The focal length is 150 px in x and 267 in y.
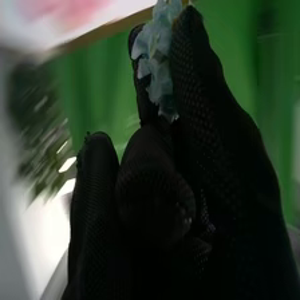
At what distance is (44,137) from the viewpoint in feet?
8.423

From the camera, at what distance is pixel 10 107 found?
7.372 feet

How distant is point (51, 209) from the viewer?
9.510ft

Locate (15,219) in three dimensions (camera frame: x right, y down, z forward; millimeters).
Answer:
(-2095, 607, 2310)

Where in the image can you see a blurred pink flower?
(63, 12)

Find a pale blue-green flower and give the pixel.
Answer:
(158, 57)

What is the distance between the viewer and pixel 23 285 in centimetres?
241.1

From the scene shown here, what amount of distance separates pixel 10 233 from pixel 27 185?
1.441 feet

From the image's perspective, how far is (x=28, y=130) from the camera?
2.423 meters

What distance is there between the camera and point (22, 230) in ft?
7.887

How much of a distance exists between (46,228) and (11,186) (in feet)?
2.449

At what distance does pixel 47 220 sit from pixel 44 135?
3.003ft

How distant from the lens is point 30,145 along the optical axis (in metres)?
2.422

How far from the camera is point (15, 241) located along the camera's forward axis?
2.318 meters

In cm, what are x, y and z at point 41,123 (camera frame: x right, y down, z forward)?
(-186.0, -23.7, 252.2)

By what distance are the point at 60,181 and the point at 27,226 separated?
0.621m
